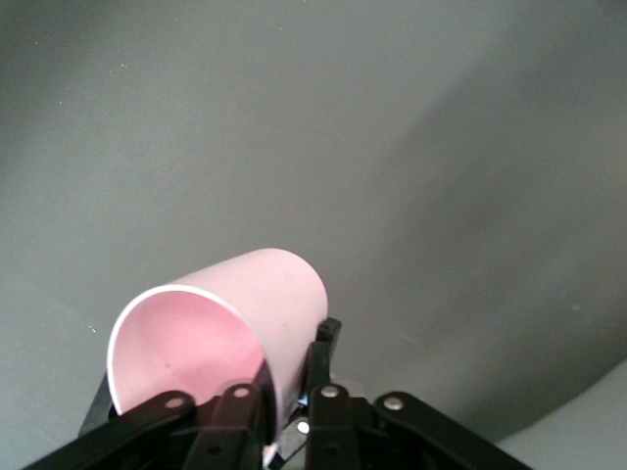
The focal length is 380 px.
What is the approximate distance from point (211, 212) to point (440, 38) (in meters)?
0.387

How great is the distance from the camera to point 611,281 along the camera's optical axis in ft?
2.017

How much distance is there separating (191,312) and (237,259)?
0.037 m

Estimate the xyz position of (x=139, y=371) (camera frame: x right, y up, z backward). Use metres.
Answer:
(-0.072, -0.055, -0.154)

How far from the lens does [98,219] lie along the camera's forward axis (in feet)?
1.818

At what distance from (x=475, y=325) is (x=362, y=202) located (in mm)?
298

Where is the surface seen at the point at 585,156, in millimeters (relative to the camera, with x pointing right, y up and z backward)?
(386, 115, -537)

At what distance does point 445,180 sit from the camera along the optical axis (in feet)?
1.794

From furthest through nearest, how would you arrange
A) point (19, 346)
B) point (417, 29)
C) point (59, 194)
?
point (19, 346), point (59, 194), point (417, 29)

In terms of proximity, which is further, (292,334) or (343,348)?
(343,348)

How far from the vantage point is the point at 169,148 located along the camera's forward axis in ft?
1.701

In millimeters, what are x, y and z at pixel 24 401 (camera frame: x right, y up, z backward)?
(-527, -300, -680)

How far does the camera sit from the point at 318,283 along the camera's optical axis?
0.595ft

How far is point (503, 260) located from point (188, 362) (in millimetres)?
553

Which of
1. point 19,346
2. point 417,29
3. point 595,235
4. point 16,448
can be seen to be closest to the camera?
point 417,29

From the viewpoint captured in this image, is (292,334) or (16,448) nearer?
(292,334)

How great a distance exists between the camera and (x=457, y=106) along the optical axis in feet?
1.666

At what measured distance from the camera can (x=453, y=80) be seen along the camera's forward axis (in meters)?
0.496

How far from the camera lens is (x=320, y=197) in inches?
21.73

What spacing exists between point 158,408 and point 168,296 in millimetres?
57

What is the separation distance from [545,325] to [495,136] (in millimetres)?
347

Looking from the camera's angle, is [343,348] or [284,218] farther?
[343,348]

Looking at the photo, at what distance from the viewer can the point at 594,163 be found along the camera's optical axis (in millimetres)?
541
